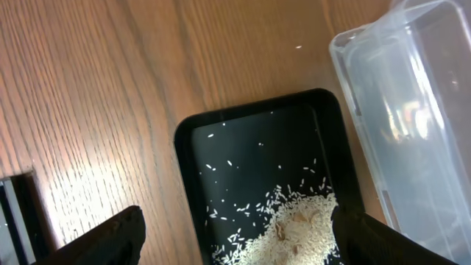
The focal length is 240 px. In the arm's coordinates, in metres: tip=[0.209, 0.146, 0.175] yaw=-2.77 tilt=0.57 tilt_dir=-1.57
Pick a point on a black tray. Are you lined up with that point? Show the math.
Black tray: at (220, 147)
Going straight down, the gripper lands at: (200, 173)
Offset right in the image ~ 0.023 m
Offset up in the image ~ 0.030 m
Image right, in the arm's axes = (cos(yaw), sin(yaw)) = (cos(-2.77), sin(-2.77)) = (-0.932, -0.363)
Image up, in the arm's axes = (-sin(yaw), cos(yaw)) = (0.363, -0.932)
Move = offset right * image right + offset up * image up = 0.023 * (-0.932, -0.363) + 0.030 * (0.363, -0.932) = (-0.011, -0.036) m
Goal = tip + move = (0.209, 0.146) + (-0.011, -0.036) = (0.198, 0.110) m
Length of the move = sqrt((-0.011)**2 + (-0.036)**2) = 0.038 m
Lined up (within 0.02 m)? 0.038 >= 0.02, so no
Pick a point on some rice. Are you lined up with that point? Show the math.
Rice: at (295, 232)
Going straight down, the gripper lands at: (200, 173)
Offset right in the image ~ 0.113 m
Offset up in the image ~ -0.071 m
Image right, in the arm's axes = (cos(yaw), sin(yaw)) = (cos(-2.77), sin(-2.77)) = (-0.932, -0.363)
Image up, in the arm's axes = (-sin(yaw), cos(yaw)) = (0.363, -0.932)
Move = offset right * image right + offset up * image up = 0.113 * (-0.932, -0.363) + (-0.071) * (0.363, -0.932) = (-0.131, 0.025) m
Goal = tip + move = (0.209, 0.146) + (-0.131, 0.025) = (0.078, 0.171) m
Length of the move = sqrt((-0.131)**2 + 0.025**2) = 0.133 m
Lined up (within 0.02 m)? 0.133 >= 0.02, so no
